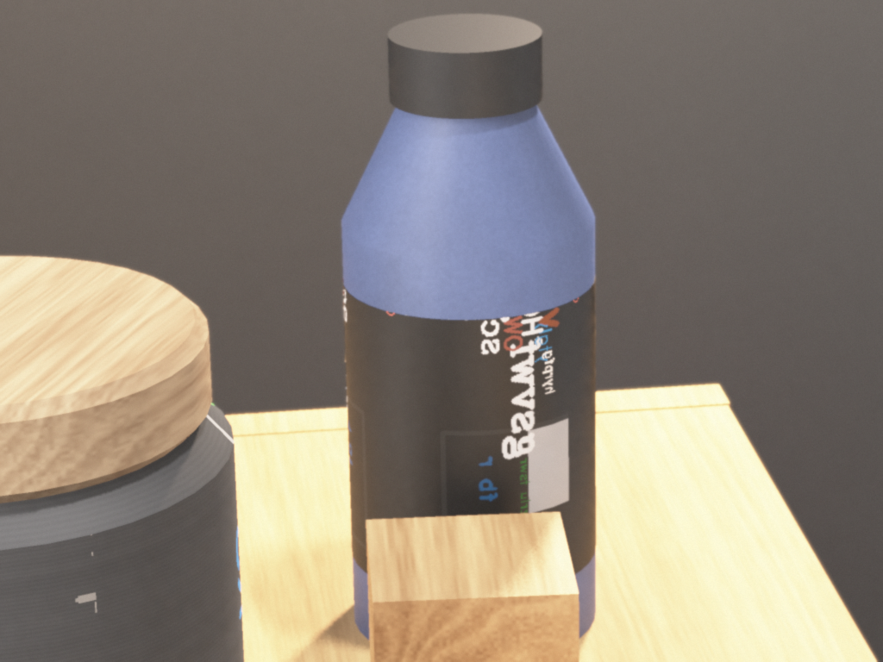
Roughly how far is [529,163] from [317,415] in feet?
0.55

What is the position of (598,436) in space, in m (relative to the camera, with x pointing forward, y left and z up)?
(0.730, -0.037, -0.025)

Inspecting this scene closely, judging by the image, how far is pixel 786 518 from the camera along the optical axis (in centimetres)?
68.3

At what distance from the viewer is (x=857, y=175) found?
1.08m

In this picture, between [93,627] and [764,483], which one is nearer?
[93,627]

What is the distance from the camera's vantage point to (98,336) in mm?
462

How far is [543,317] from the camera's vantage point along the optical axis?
0.60 m

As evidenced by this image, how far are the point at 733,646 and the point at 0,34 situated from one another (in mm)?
425

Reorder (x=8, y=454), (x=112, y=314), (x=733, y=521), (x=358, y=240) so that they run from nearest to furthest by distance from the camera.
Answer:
(x=8, y=454), (x=112, y=314), (x=358, y=240), (x=733, y=521)

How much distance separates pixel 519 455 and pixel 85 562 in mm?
173

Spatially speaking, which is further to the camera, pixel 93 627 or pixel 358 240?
pixel 358 240

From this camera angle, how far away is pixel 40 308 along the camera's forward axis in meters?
0.47

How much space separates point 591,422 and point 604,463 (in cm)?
9.7

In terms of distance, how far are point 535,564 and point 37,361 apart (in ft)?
0.48

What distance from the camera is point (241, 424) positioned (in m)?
0.74

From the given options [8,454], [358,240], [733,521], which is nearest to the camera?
[8,454]

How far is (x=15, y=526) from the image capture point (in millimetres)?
440

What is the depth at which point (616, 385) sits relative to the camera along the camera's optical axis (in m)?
1.07

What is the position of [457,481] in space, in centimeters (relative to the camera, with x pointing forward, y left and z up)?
(60.3, -0.3, -2.9)

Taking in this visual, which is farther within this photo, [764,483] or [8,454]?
[764,483]

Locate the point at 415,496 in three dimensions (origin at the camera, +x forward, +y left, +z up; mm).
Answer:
(607, 5, -33)

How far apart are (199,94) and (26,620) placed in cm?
56.2

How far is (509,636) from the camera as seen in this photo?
1.844 ft
